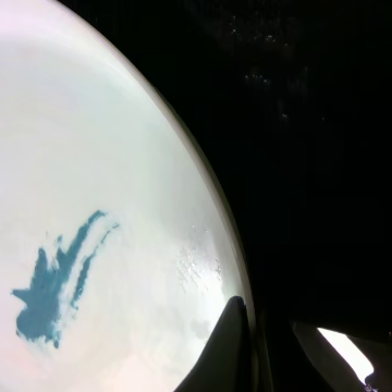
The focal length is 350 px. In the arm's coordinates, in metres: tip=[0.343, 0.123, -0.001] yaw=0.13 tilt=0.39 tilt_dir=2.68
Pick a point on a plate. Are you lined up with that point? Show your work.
Plate: at (40, 186)
Where the gripper would land: (251, 309)
Gap right in the image ≈ -0.072 m
Gap up in the image ≈ 0.032 m
Image right, in the arm's axes = (cos(yaw), sin(yaw)) = (cos(0.13), sin(0.13)) = (0.992, 0.130)
Image up, in the arm's axes = (-sin(yaw), cos(yaw)) = (-0.130, 0.992)
Move = gap right × image right + gap up × image up = -0.072 × (0.992, 0.130) + 0.032 × (-0.130, 0.992) = (-0.076, 0.022) m
New position = tip + move = (0.343, 0.123) + (-0.076, 0.022) = (0.267, 0.145) m
Length of the move = √((-0.076)² + 0.022²) = 0.079 m
Lined up (within 0.02 m)? 0.079 ≥ 0.02, so no
